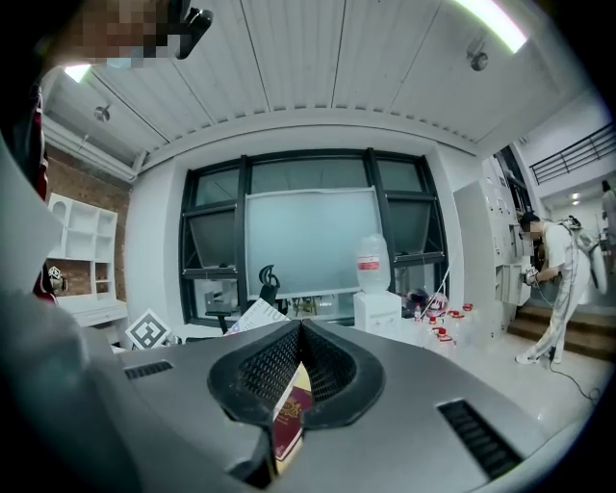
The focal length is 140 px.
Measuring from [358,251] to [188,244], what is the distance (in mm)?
2053

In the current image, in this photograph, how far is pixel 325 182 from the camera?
5.713 feet

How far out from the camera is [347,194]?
1646 millimetres

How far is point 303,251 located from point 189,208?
64.24 inches

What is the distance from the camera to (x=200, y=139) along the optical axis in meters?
1.319

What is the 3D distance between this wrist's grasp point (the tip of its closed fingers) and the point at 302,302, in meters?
1.612

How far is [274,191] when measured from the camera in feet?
5.429

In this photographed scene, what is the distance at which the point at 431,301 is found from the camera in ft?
4.072

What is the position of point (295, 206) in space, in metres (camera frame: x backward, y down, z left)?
(-1.632, -0.466, 0.133)

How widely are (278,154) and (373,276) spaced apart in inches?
69.17

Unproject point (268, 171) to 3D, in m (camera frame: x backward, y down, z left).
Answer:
(-1.747, -0.984, 0.503)

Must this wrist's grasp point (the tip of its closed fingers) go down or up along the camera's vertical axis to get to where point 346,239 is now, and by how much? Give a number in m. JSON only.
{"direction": "up", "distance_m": 0.141}

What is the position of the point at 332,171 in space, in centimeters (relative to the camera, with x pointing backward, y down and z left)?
(-175.3, -97.7, -33.6)

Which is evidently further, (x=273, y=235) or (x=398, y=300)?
(x=273, y=235)

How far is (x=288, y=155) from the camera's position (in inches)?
65.40

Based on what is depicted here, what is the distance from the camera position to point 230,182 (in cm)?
175.1

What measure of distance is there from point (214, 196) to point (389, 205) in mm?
2301

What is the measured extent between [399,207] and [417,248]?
0.651 m

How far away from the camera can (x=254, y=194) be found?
1639 mm

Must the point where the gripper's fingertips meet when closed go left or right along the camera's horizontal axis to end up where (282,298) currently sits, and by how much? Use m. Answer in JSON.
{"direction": "left", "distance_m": 0.267}

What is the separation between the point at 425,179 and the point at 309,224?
1.863 m

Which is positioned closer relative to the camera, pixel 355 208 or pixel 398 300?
pixel 398 300

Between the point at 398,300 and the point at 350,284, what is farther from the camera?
the point at 350,284

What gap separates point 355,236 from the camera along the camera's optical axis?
5.269ft

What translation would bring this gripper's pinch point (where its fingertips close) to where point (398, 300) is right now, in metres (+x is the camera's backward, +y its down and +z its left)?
(-0.833, 0.346, -0.691)
